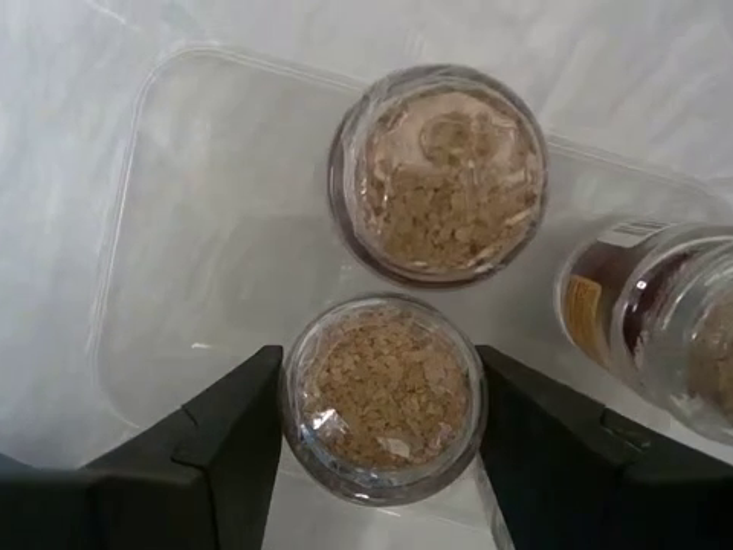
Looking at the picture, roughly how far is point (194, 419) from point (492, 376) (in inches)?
2.10

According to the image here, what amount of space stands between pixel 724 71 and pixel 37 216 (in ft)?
0.682

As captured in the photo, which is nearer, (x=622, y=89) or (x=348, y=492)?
(x=348, y=492)

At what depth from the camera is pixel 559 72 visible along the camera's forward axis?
0.469ft

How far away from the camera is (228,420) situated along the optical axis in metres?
0.069

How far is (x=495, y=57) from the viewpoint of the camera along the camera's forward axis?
142 millimetres

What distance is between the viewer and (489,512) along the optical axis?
0.566ft

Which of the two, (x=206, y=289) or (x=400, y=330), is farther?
(x=206, y=289)

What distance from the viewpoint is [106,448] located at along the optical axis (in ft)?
0.550

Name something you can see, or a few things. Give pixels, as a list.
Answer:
- clear tray [191,228]

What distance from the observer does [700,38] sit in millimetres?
142

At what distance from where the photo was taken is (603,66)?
14.3 centimetres

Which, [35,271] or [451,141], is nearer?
[451,141]

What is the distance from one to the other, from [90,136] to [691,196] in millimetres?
180

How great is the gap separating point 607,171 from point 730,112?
36 millimetres

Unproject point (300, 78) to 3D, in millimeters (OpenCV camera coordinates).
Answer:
(-20, -57, 143)

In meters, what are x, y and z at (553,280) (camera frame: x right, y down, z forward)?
(0.057, 0.002, 0.156)

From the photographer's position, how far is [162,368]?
0.161 m
